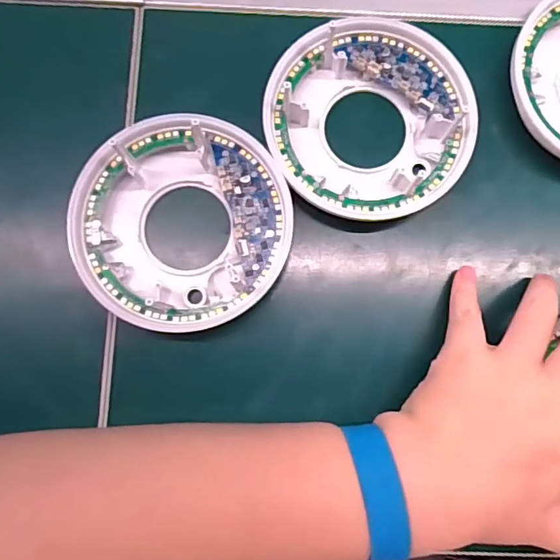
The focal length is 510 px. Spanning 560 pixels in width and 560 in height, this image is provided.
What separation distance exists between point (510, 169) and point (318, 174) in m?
0.129

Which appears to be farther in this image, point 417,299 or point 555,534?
point 417,299

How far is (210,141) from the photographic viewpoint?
0.326 meters

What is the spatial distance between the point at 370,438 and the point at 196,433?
0.091 meters

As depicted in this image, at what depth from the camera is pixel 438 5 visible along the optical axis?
355mm

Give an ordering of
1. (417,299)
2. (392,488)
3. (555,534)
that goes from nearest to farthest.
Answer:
1. (392,488)
2. (555,534)
3. (417,299)

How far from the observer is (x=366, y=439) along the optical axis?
25.3 centimetres

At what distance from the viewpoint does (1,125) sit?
15.74 inches

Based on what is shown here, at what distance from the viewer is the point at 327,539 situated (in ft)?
0.831

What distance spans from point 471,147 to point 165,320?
21.8 cm

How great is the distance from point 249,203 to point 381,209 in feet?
0.274

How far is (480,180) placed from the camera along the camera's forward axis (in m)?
0.335

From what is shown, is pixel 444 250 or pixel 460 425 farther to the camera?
pixel 444 250

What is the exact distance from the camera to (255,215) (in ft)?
1.053

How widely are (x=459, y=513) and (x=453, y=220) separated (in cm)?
17.7

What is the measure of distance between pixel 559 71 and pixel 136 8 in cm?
29.1

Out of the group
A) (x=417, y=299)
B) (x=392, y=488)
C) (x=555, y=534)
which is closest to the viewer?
(x=392, y=488)

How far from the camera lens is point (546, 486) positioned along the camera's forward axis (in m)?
0.252

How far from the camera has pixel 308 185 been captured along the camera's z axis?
322mm

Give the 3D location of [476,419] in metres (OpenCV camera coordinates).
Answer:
(0.097, 0.069, 0.253)

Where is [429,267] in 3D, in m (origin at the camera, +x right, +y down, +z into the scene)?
(0.097, -0.008, 0.329)

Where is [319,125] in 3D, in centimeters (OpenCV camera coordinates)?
(2.6, -10.3, 33.8)

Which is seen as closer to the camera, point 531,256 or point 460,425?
point 460,425
